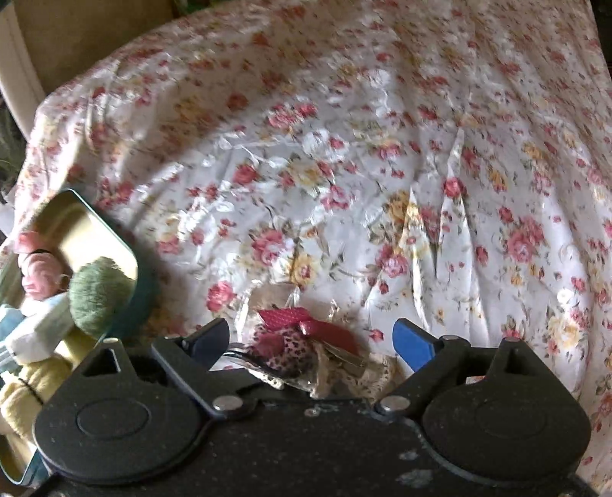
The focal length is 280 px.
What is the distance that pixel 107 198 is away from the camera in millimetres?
245

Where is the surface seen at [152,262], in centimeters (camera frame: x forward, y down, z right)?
(21.4, 0.9, -13.7)

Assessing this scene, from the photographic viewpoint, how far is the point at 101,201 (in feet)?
0.796

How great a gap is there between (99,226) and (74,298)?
0.103m

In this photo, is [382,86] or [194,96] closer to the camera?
[194,96]

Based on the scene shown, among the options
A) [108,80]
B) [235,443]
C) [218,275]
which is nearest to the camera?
[235,443]

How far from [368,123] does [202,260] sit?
0.201 metres

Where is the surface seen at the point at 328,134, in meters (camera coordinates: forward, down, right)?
(0.256, -0.112, 0.014)

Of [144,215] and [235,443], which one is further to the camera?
[144,215]

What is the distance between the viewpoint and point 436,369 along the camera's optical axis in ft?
0.226

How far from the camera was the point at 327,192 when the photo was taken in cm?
22.5

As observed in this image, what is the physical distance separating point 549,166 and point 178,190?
391mm

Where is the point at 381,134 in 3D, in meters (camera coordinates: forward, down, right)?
(0.250, -0.111, 0.065)

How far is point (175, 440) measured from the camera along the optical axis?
0.041m

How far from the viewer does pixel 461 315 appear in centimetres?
17.5

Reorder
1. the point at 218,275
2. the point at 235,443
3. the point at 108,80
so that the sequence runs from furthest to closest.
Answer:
the point at 108,80 > the point at 218,275 > the point at 235,443

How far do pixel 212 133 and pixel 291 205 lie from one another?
5.40 inches

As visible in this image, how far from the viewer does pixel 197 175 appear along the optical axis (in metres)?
0.246

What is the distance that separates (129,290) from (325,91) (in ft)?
0.942

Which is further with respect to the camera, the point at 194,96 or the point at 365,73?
the point at 365,73

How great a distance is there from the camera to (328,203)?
8.67 inches

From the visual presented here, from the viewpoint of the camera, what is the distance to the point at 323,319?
0.187m

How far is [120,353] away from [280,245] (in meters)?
0.152
